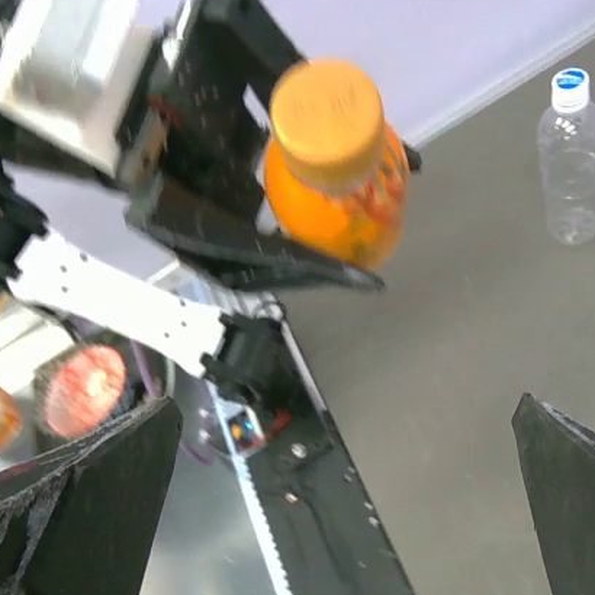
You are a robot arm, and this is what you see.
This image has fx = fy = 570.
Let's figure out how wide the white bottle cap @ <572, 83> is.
31 mm
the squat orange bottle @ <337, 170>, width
60 mm
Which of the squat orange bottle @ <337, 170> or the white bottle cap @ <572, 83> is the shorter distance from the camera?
The squat orange bottle
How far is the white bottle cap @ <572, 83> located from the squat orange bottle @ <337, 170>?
379 mm
